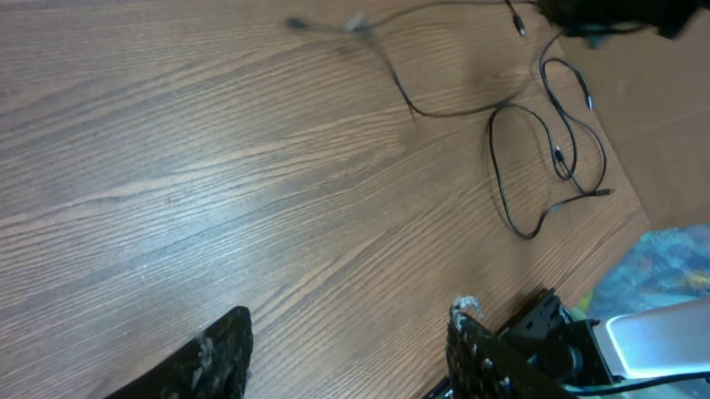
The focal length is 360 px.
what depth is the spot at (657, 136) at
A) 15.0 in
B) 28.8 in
B
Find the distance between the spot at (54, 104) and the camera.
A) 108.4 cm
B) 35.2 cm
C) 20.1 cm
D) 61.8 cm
B
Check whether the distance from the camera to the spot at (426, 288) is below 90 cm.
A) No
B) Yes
B
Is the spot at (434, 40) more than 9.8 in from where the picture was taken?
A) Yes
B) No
A
